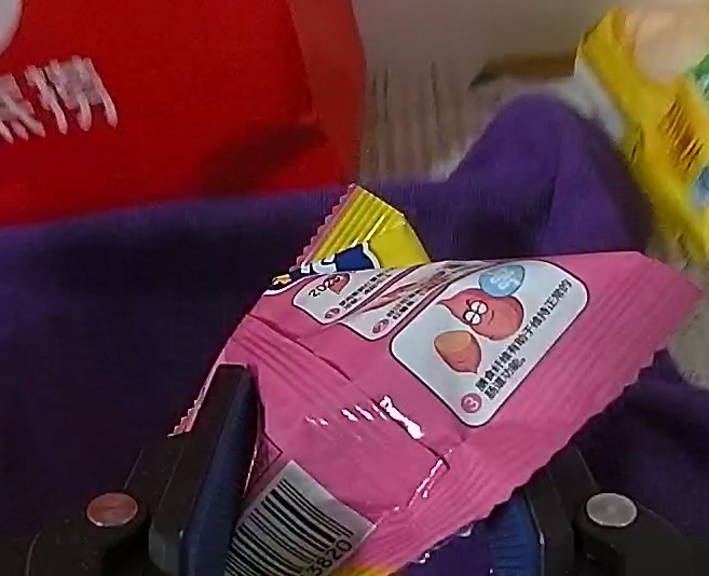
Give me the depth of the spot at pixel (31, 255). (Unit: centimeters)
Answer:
24.7 centimeters
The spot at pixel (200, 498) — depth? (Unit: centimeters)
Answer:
8.2 centimeters
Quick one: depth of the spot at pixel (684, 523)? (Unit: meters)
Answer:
0.139 meters
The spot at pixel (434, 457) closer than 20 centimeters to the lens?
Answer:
Yes
